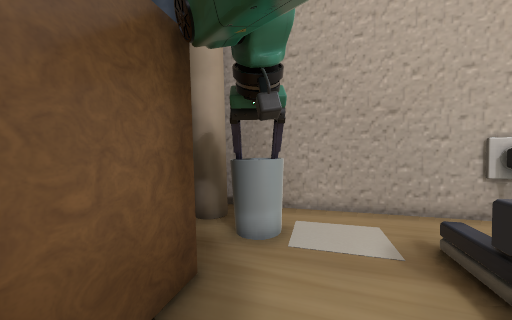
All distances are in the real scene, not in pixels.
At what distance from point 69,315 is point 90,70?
0.517ft

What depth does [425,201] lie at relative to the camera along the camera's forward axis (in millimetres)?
440

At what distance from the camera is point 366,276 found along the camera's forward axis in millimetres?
237

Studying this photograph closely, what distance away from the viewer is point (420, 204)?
0.443m

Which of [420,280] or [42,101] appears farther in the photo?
[420,280]

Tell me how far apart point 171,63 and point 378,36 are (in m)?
0.483

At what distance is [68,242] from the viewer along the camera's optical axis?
0.121 m

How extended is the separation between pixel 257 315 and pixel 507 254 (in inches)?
9.82

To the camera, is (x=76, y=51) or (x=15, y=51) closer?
(x=15, y=51)

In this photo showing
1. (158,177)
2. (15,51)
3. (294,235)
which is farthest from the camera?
(294,235)

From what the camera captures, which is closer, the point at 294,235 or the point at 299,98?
the point at 294,235

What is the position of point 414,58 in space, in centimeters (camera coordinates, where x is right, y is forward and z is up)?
(35.2, 43.4, 22.5)

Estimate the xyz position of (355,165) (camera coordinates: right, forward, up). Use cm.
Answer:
(24.4, 47.9, -1.4)

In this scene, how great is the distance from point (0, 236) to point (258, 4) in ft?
0.595

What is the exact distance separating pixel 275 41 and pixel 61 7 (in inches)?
7.33

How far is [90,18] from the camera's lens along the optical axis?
13.4 cm

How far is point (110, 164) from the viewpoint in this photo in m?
0.146

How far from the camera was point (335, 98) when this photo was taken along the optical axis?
48.6 cm

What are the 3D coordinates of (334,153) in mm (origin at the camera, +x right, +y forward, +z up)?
(198, 493, 16)

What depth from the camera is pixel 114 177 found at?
0.148m

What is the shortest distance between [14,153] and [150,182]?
8.8cm

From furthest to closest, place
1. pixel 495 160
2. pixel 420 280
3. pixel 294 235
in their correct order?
pixel 495 160, pixel 294 235, pixel 420 280

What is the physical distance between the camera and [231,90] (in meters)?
0.284
